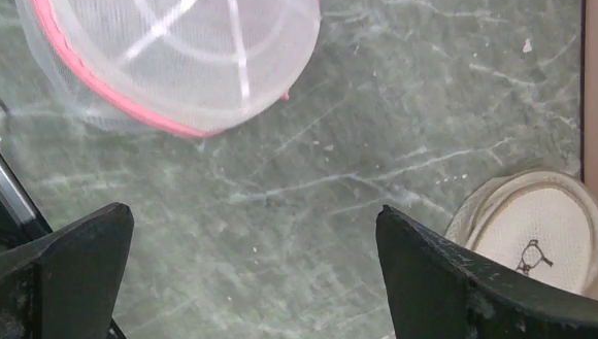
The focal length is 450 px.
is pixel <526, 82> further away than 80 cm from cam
No.

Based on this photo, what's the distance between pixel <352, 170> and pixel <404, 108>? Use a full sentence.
distance from pixel <352, 170> to pixel <404, 108> is roughly 7.1 cm

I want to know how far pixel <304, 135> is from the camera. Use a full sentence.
The depth of pixel <304, 135> is 35.7 cm.

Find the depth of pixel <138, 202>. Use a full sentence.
Pixel <138, 202> appears at a camera distance of 31.6 cm.

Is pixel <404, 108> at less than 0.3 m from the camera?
No.

